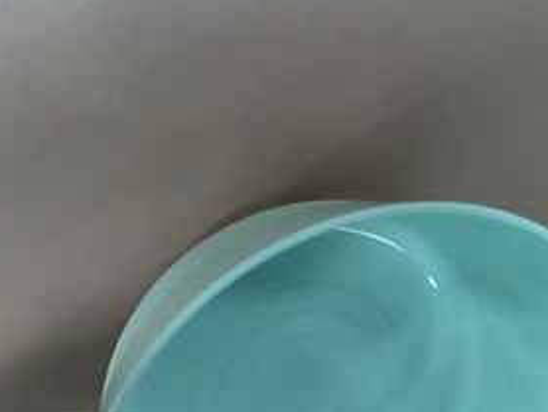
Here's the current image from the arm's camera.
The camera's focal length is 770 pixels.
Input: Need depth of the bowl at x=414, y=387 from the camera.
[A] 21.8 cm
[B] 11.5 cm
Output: A
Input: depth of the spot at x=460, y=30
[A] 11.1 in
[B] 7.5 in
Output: B
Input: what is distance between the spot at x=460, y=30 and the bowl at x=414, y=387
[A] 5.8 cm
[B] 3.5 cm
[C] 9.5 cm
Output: C
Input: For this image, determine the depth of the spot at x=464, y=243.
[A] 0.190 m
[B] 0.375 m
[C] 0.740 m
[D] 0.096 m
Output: A
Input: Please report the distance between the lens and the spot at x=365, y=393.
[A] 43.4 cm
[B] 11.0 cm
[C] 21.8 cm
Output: C
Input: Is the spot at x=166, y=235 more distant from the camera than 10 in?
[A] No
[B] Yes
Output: A
